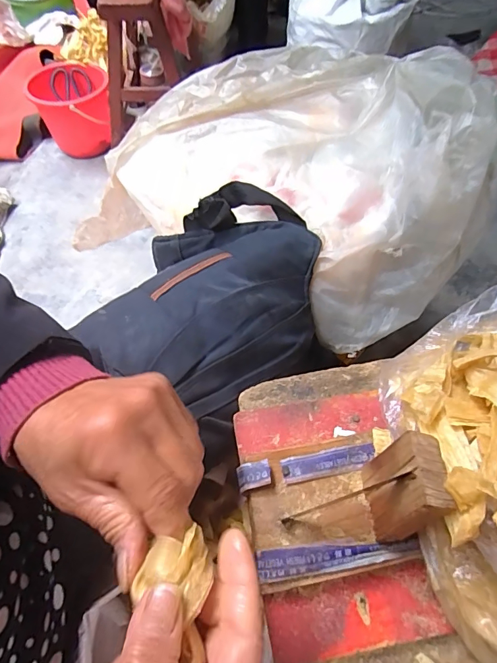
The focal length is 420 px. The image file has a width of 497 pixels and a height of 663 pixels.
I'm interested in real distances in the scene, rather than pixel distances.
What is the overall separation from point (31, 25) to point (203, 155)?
170.6 centimetres

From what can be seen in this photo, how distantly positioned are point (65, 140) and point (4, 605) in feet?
4.206

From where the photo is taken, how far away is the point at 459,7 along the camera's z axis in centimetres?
190.9

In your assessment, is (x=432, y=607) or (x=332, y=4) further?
(x=332, y=4)

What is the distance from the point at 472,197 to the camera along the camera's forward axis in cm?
43.5

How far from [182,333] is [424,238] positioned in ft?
0.962

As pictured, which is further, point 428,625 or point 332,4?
point 332,4

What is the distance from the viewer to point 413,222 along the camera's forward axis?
45.9 cm

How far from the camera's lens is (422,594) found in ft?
0.907

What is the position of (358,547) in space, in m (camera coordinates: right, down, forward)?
(0.072, 0.141, 0.273)

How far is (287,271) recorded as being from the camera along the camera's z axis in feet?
1.508

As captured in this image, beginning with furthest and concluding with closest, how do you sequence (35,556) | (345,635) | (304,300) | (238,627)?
(304,300) > (35,556) > (345,635) > (238,627)

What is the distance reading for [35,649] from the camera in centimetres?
27.4

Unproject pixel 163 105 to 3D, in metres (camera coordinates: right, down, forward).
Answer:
(-0.125, -0.331, 0.610)

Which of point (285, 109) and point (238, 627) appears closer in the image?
point (238, 627)

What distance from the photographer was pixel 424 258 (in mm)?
481

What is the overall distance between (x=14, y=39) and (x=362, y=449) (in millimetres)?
1893

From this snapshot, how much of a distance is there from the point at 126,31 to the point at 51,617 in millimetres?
1355

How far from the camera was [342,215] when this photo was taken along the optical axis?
0.500m

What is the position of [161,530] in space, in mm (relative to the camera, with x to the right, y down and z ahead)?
(-41, 94, 196)

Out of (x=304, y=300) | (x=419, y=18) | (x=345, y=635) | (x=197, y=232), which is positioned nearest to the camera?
(x=345, y=635)

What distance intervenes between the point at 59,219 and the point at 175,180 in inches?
27.62

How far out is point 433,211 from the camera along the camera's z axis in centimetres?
45.1
